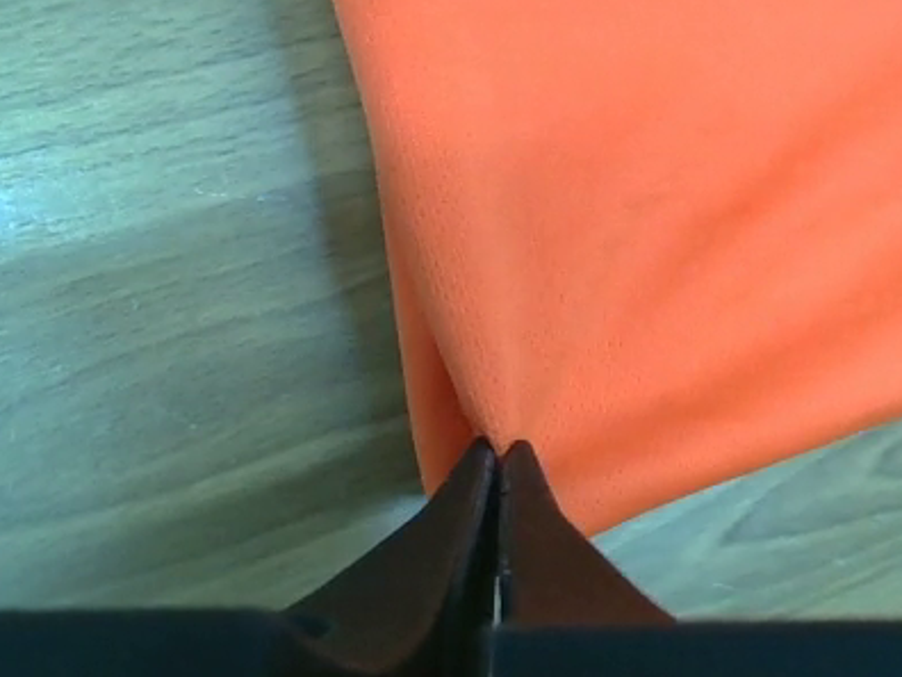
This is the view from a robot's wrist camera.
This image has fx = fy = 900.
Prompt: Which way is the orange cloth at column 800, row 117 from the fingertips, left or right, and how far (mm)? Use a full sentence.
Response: In the left-right direction, the orange cloth at column 800, row 117 is displaced from the claw by 63 millimeters right.

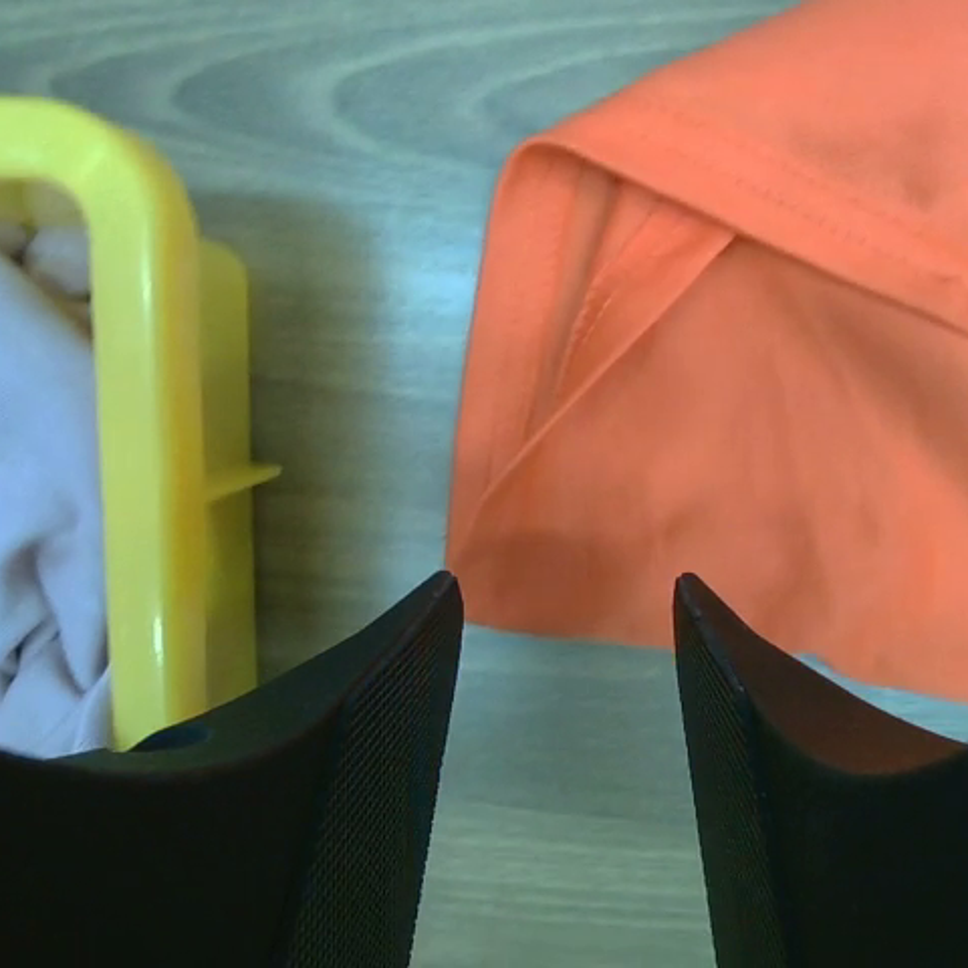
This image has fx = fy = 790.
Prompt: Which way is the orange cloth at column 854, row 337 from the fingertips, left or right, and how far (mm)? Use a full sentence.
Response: In the left-right direction, the orange cloth at column 854, row 337 is displaced from the claw by 63 millimeters right.

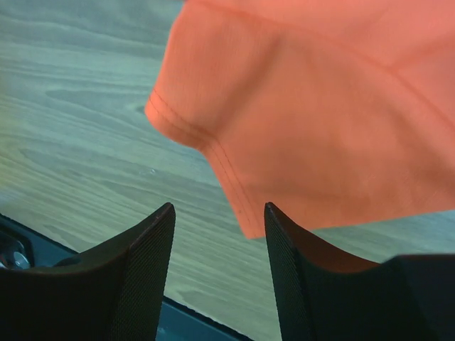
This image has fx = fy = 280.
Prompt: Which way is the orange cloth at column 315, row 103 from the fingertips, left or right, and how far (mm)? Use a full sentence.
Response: In the left-right direction, the orange cloth at column 315, row 103 is displaced from the claw by 52 millimeters right.

